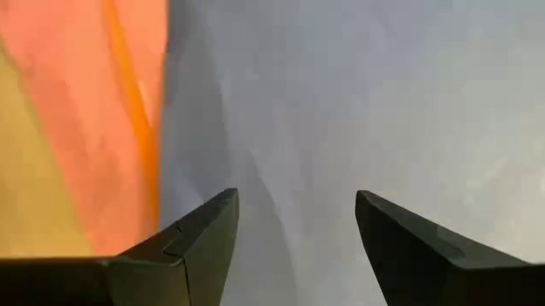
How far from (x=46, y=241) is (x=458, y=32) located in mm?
238

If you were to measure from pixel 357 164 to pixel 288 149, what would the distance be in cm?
4.0

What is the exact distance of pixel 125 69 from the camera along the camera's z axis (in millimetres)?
121

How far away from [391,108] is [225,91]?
0.092 metres

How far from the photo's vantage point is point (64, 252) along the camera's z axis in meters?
0.117

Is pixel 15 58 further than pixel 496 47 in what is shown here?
No

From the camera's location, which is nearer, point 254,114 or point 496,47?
point 254,114

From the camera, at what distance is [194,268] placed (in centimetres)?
6.2

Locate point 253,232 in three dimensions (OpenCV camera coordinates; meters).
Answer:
(-0.009, 0.039, 0.138)

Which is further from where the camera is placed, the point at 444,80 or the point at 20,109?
the point at 444,80

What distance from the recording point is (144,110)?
12.3 cm

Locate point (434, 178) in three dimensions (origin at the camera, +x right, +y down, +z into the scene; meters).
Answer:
(0.096, 0.015, 0.165)

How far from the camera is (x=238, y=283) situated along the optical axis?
137 millimetres

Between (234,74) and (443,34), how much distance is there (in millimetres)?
127

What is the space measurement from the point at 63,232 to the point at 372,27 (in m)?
0.178

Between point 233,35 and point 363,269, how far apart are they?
14.0 cm

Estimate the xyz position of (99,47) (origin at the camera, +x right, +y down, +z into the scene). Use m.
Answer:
(-0.073, -0.045, 0.118)

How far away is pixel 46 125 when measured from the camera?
114 mm

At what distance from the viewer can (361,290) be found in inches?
6.08

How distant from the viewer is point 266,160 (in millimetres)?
138

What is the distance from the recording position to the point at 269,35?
137 mm
